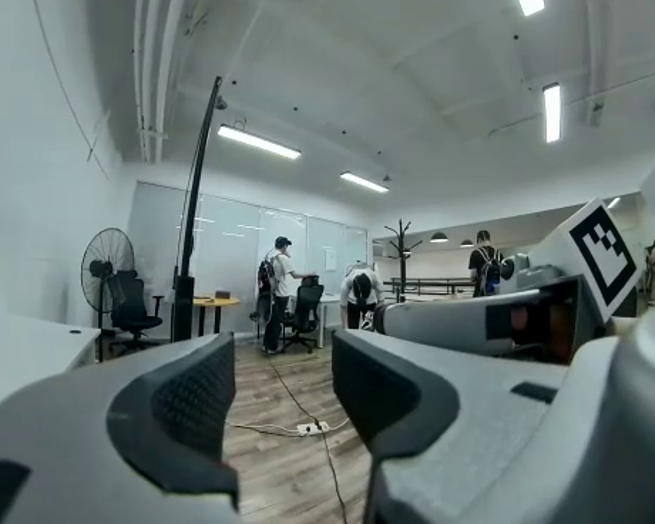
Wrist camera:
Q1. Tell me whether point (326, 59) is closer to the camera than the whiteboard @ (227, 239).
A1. Yep.

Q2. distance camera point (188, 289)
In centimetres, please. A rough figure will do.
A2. 40 centimetres.

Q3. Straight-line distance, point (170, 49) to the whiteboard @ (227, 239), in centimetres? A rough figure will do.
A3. 291 centimetres.

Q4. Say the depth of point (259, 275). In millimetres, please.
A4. 3130 millimetres.

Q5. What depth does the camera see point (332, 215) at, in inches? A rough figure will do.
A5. 200 inches.

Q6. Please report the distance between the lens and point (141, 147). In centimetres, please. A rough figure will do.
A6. 208 centimetres.

